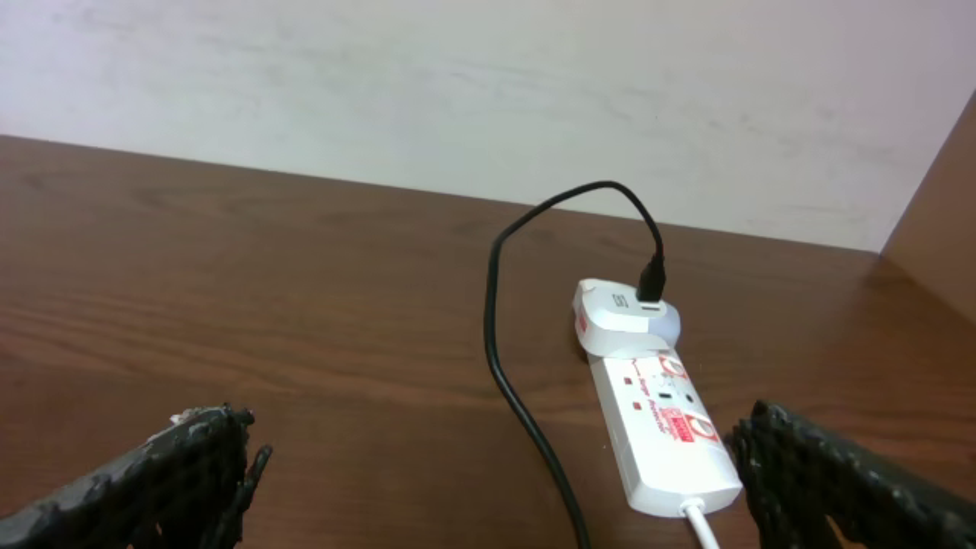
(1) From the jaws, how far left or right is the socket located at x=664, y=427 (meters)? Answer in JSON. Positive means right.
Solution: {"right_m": 0.105}
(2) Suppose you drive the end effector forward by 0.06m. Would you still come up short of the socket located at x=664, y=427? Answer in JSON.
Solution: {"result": true}
